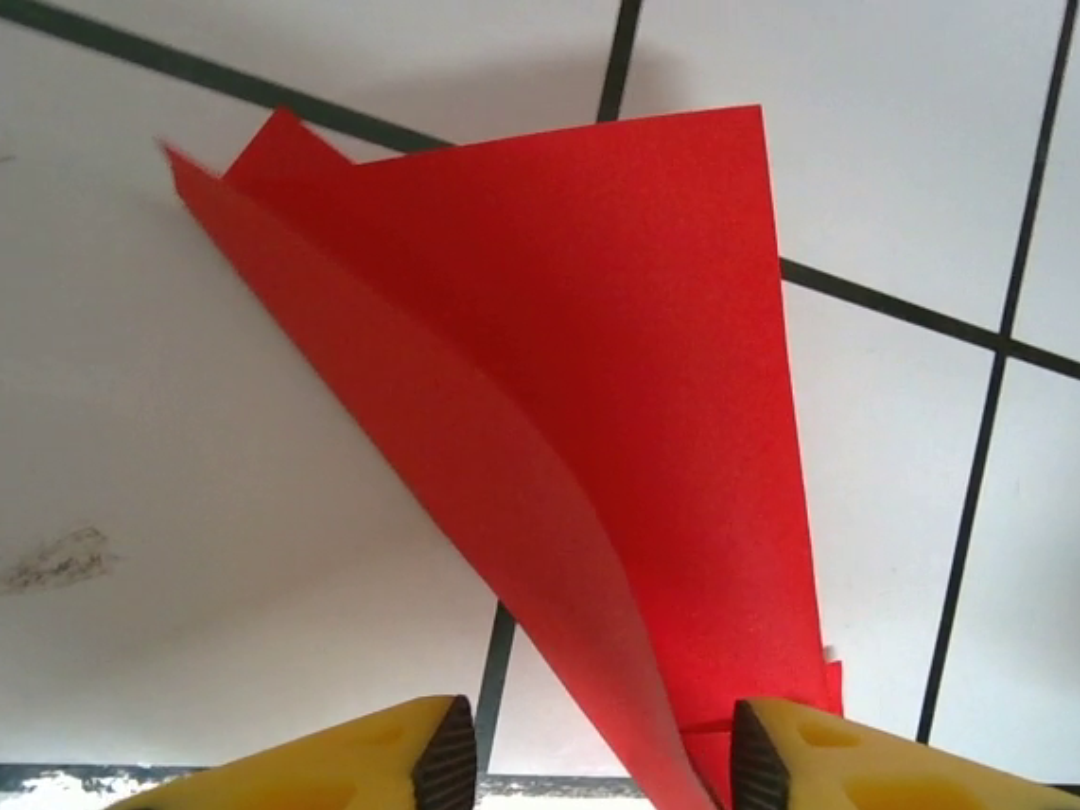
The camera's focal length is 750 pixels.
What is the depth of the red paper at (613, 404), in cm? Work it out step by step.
Actual size ≈ 7.3 cm
Endpoints: (449, 533), (779, 276)
Size in the image = √((779 - 449)² + (533 - 276)²) = 418 px
Depth = focal length × actual size / size in the image = 750 × 7.3 / 418 = 13.1 cm
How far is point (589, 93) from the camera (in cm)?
12.4
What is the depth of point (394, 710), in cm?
8.6
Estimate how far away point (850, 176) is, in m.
0.144
